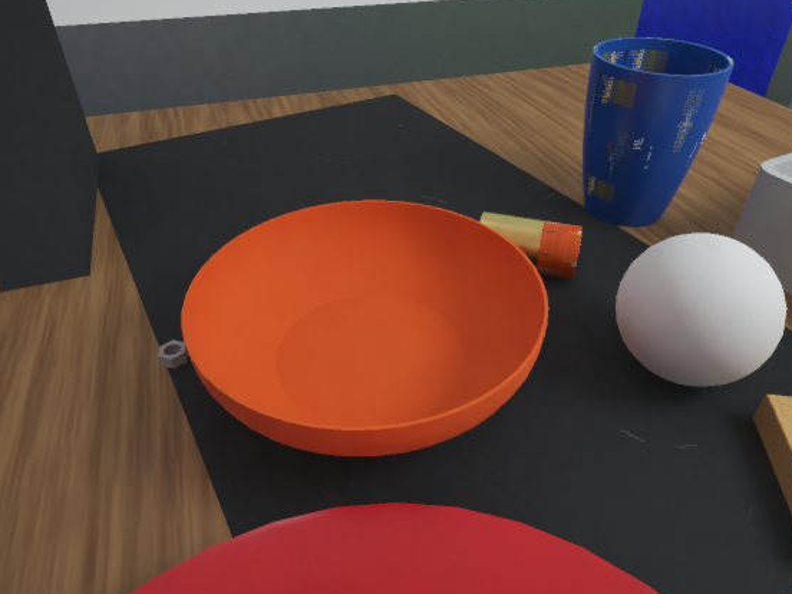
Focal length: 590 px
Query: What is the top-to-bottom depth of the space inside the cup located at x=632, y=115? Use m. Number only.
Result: 0.107
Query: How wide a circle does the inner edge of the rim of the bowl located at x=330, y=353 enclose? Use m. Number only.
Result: 0.165
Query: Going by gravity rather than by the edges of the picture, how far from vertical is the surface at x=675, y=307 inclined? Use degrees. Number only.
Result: 29
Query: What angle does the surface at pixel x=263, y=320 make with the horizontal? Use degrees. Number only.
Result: 30
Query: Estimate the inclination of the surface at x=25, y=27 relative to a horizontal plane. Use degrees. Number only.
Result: 38
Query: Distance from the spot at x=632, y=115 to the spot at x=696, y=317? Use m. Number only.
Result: 0.160
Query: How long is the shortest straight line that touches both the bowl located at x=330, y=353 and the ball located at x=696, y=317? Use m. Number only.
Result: 0.038
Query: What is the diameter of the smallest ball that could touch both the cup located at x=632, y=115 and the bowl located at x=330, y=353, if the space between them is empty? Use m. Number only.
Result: 0.119
